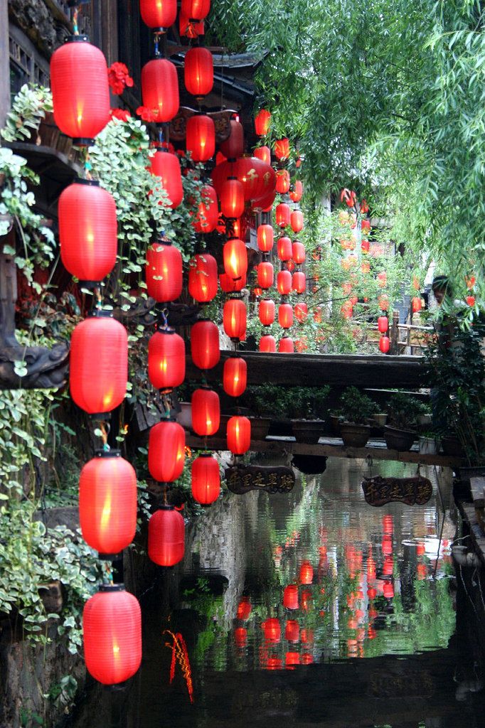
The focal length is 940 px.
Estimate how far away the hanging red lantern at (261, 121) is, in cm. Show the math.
Edges: (263, 109), (260, 137)
Physical size ≈ 36.8 cm
Size in pixels = √((263 - 260)² + (137 - 109)²) = 28 px
Depth = focal length · physical size / size in pixels = 940 · 36.8 / 28 = 1235.4 cm
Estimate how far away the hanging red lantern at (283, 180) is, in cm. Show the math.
Edges: (282, 169), (282, 194)
Physical size ≈ 38.3 cm
Size in pixels = 194 - 169 = 25 px
Depth = focal length · physical size / size in pixels = 940 · 38.3 / 25 = 1440.1 cm
